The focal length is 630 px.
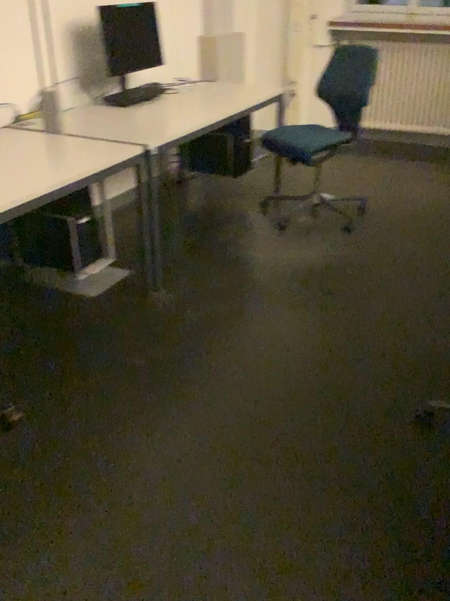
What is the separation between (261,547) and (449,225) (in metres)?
2.66

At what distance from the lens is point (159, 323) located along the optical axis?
2825 mm

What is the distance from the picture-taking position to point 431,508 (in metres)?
1.86

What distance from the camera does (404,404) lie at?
90.1 inches

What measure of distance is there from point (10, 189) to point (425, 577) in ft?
5.81

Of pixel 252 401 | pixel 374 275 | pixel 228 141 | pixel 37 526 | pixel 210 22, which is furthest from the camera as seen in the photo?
pixel 210 22

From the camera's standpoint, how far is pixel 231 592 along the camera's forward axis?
1.64 meters

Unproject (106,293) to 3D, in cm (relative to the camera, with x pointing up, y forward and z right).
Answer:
(3, 307, -57)

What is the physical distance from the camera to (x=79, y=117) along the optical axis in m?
3.14

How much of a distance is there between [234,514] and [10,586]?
0.61 m

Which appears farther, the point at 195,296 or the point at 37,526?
the point at 195,296

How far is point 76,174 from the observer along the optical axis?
2.40m

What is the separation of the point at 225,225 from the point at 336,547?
2.41m

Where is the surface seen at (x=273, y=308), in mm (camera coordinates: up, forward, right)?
(-37, 2945, 224)

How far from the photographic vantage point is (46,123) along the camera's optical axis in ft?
9.38

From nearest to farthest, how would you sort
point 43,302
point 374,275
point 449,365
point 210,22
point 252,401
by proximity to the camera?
point 252,401
point 449,365
point 43,302
point 374,275
point 210,22

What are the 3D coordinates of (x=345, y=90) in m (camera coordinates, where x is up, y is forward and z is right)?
(1.26, 3.73, 0.72)

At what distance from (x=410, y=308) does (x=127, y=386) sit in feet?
4.44

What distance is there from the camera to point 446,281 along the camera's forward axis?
3.15 metres

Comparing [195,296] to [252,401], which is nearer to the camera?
[252,401]

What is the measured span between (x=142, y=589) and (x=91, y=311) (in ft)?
4.90

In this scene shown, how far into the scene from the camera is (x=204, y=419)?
2.25 m

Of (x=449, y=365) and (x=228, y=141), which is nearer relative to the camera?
(x=449, y=365)
